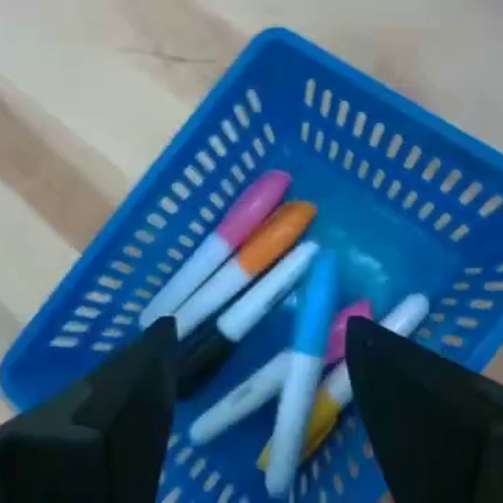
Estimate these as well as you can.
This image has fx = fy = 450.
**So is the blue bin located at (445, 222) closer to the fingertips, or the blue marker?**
the blue marker

